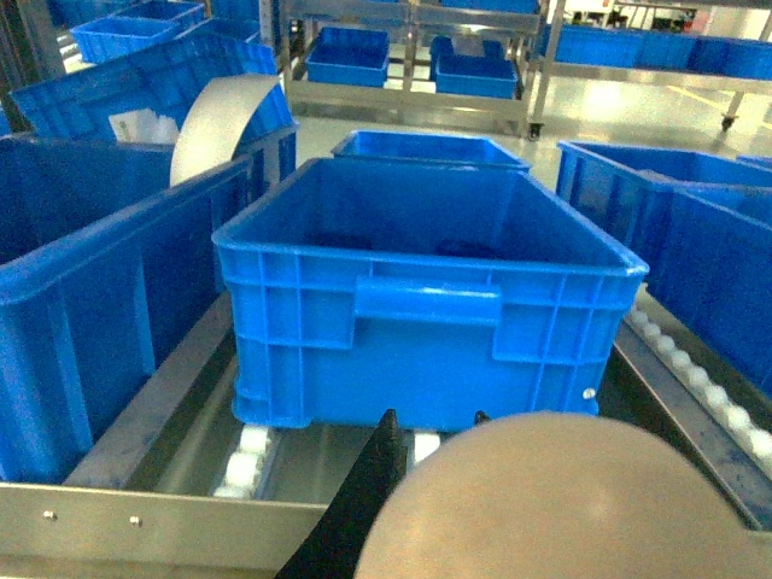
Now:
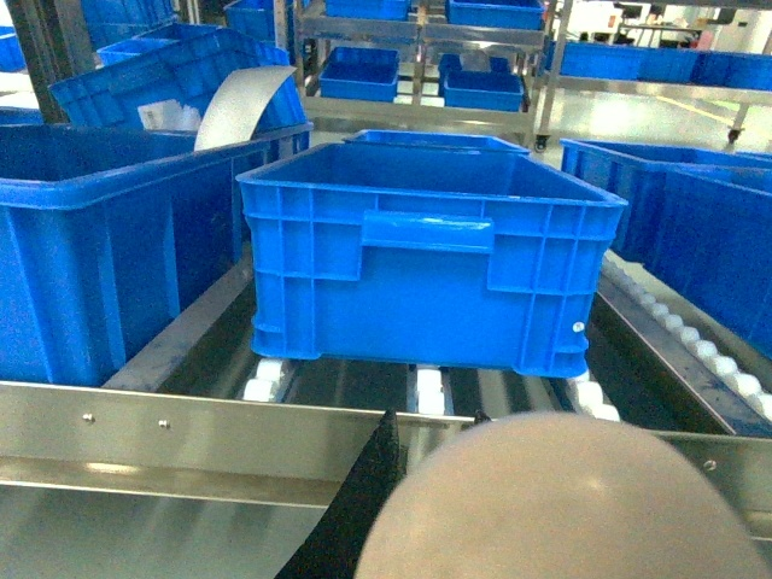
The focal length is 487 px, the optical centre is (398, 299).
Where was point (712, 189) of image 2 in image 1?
[724, 218]
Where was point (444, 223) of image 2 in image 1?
[446, 293]
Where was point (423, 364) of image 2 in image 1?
[421, 430]
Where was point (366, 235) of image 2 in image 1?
[359, 306]
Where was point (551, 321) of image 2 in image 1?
[561, 389]
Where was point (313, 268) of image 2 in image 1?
[300, 336]
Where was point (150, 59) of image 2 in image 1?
[121, 65]
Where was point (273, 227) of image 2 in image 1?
[255, 292]
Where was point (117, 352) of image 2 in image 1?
[82, 432]
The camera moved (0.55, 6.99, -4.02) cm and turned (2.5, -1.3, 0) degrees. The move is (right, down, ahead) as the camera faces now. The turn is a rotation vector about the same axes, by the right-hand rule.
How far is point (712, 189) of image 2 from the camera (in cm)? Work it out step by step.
Match in image 1: (724, 218)
Lens distortion: small
Without the rotation = (724, 218) rotated by (-2.5, 1.3, 0) degrees = (738, 239)
Disparity in y = 239 - 189 = 50 px
Pixels from centre = 239 - 299 = -60 px
Depth = (focal length * move down - pixels from centre * move ahead) / disparity = (487 * 6.99 - (-60) * (-4.02)) / 50 = (3404.13 - 241.2) / 50 = 3162.93 / 50 = 63.3 cm
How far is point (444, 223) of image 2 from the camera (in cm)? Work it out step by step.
Match in image 1: (446, 293)
Lens distortion: small
Without the rotation = (446, 293) rotated by (-2.5, 1.3, 0) degrees = (457, 314)
Disparity in y = 314 - 223 = 91 px
Pixels from centre = 314 - 299 = 15 px
Depth = (focal length * move down - pixels from centre * move ahead) / disparity = (487 * 6.99 - 15 * (-4.02)) / 91 = (3404.13 - (-60.3)) / 91 = 3464.43 / 91 = 38.1 cm
